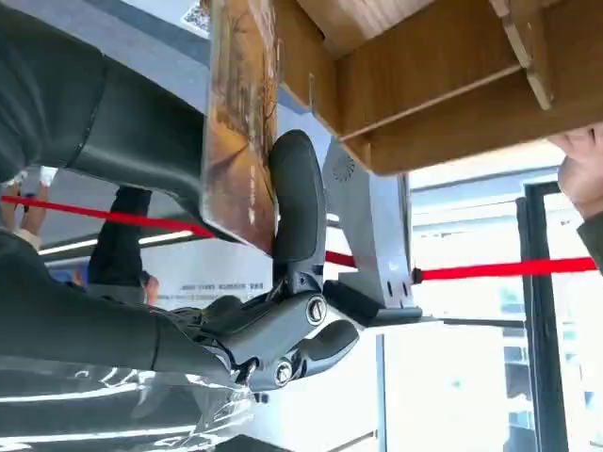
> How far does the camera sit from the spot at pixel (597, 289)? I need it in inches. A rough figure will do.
approx. 109 inches
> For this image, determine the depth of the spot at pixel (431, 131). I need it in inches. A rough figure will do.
approx. 10 inches
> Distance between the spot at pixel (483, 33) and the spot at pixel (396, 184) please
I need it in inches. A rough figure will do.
approx. 51 inches
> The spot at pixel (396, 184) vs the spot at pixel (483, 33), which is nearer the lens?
the spot at pixel (483, 33)
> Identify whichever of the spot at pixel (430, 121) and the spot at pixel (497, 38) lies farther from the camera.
the spot at pixel (430, 121)
